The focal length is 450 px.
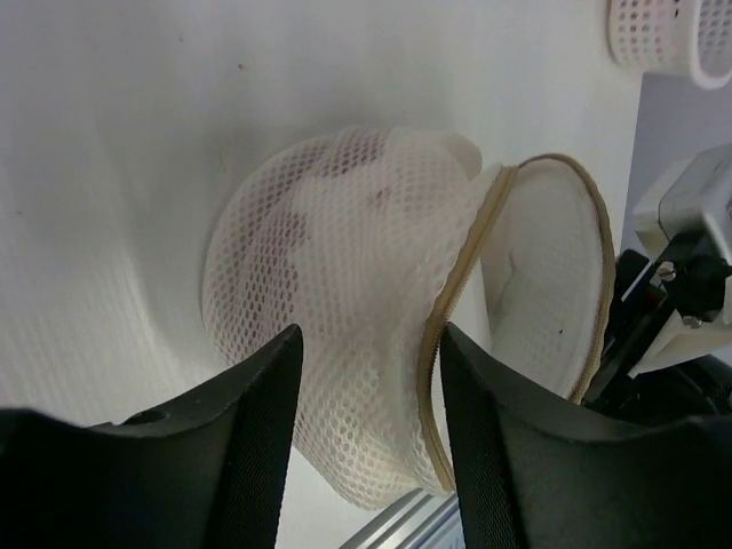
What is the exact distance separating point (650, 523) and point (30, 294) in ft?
0.703

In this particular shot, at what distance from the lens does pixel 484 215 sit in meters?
0.155

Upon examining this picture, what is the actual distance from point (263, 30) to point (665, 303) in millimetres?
220

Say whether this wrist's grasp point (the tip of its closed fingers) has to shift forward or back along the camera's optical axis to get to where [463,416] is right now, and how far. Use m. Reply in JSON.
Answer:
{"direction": "back", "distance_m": 0.046}

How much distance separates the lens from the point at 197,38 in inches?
7.89

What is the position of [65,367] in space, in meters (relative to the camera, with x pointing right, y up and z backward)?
(-0.133, -0.040, -0.193)

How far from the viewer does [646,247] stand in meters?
0.149

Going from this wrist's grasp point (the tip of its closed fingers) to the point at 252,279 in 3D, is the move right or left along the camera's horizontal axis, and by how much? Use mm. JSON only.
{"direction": "left", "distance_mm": 52}

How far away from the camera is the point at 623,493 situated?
0.043 meters

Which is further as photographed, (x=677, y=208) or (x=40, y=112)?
(x=40, y=112)

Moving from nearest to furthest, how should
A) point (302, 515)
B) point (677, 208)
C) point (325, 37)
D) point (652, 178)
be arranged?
point (677, 208), point (325, 37), point (302, 515), point (652, 178)

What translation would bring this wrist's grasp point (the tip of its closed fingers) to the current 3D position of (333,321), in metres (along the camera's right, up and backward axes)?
(-0.013, 0.002, -0.017)

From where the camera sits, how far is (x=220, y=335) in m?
0.219

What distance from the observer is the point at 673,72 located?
472mm

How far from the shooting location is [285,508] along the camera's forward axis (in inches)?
11.84

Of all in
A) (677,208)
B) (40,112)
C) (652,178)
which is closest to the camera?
(677,208)

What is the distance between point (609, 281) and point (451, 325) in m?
0.068

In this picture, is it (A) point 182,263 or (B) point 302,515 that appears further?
(B) point 302,515

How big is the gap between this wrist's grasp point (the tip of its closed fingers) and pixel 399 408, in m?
0.029

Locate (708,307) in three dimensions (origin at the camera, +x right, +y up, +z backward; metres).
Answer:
(0.105, -0.010, -0.139)

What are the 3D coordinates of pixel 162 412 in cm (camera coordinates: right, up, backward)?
(-3.7, -2.4, -7.9)

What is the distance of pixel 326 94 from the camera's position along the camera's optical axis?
253mm

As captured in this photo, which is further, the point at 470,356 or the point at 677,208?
the point at 677,208

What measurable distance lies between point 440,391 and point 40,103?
0.611 ft

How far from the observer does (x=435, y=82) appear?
1.024ft

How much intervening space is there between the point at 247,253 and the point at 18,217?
87 millimetres
